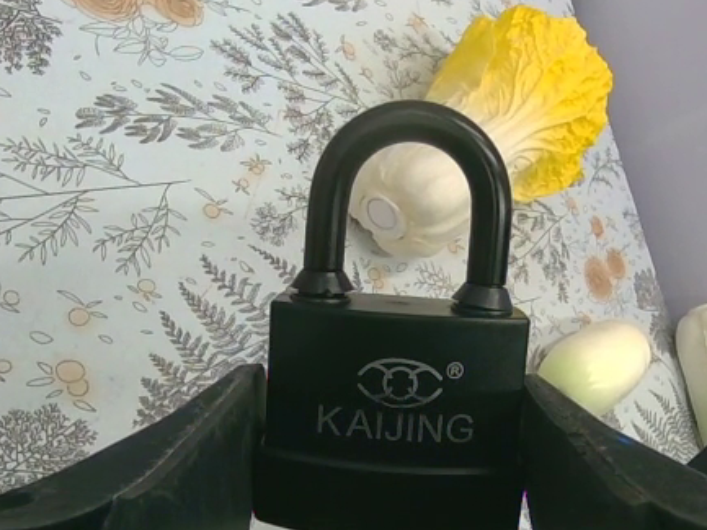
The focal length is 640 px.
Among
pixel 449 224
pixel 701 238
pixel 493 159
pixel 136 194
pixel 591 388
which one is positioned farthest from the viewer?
pixel 701 238

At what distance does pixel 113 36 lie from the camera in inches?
13.33

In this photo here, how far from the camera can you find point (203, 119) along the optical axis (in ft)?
1.16

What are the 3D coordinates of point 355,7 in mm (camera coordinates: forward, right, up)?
(463, 2, 180)

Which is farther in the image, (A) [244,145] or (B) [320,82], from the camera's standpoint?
(B) [320,82]

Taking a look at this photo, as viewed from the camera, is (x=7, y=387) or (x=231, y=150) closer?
(x=7, y=387)

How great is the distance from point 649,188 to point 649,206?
19 mm

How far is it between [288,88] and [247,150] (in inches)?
2.30

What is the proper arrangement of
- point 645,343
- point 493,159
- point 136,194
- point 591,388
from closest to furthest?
point 493,159
point 136,194
point 591,388
point 645,343

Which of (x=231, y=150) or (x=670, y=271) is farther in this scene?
(x=670, y=271)

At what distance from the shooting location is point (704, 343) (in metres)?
0.56

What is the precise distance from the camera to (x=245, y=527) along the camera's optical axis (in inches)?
5.16

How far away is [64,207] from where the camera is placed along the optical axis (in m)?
0.29

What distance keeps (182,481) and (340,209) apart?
0.06 m

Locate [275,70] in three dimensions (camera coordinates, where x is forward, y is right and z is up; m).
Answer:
(0.397, -0.046, 0.116)

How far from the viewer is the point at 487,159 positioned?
12.4 centimetres

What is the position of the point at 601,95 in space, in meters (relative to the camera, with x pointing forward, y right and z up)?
(0.436, 0.170, 0.116)

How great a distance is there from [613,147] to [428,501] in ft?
1.99

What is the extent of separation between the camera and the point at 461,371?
122mm

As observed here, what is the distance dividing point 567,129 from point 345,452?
352 millimetres

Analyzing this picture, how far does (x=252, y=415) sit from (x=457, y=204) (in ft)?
0.78

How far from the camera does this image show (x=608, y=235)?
583 mm

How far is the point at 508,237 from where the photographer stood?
12.8 cm
